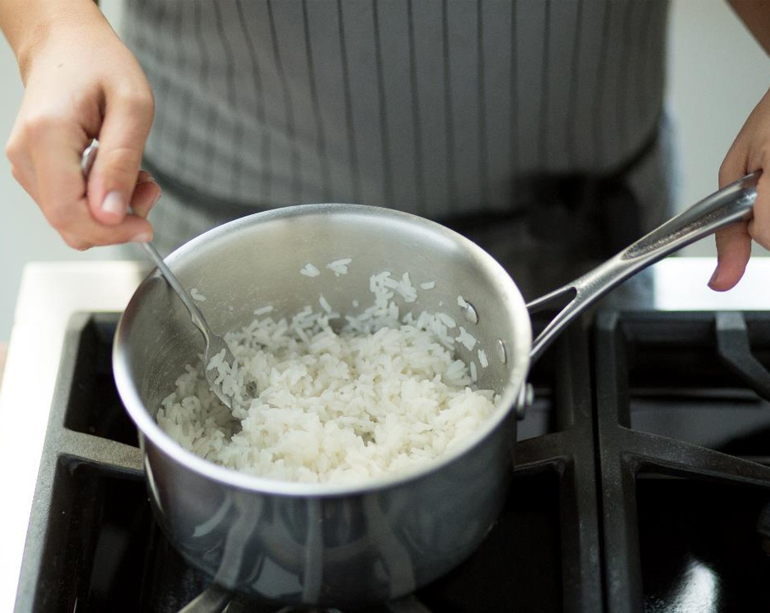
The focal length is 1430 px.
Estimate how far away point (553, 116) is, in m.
0.870
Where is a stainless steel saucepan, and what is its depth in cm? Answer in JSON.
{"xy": [372, 512], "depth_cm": 60.5}
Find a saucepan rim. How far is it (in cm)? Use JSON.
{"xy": [325, 490], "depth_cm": 59.1}
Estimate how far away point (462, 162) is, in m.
0.885
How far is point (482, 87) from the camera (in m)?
0.851
